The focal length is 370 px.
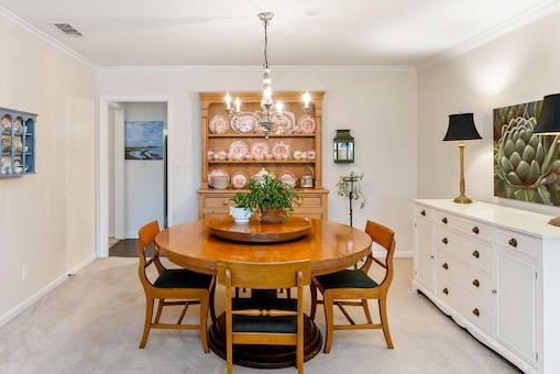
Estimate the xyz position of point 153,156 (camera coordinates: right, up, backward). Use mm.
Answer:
(-2077, 498, -5945)

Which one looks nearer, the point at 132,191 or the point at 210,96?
the point at 210,96

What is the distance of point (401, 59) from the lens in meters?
4.34

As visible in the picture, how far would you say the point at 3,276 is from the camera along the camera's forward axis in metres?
2.85

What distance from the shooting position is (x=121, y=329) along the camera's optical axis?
9.20 feet

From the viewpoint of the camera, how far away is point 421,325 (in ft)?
9.72

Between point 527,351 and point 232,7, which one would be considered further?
point 232,7

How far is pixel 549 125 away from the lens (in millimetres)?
2225

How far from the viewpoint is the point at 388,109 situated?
15.6 feet

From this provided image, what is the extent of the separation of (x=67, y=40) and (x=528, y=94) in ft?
13.4

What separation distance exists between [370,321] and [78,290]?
2.78 meters

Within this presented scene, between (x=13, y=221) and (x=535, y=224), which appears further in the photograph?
(x=13, y=221)

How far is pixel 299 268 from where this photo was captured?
183 centimetres

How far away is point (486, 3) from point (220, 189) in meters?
3.12

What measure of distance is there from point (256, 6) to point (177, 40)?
1.11 meters

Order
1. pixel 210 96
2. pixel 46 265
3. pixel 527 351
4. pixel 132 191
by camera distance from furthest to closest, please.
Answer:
1. pixel 132 191
2. pixel 210 96
3. pixel 46 265
4. pixel 527 351

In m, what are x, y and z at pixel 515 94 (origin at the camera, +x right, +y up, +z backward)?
(1.93, 0.76, -3.07)

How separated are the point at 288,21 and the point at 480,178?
2.30 meters

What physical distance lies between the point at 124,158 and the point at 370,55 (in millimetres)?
4088

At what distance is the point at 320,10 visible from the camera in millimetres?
2863

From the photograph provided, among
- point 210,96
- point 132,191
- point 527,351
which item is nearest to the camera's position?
point 527,351

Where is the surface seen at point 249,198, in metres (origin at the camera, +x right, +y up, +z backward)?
(-0.23, -0.08, -2.69)

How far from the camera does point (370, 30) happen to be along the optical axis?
131 inches
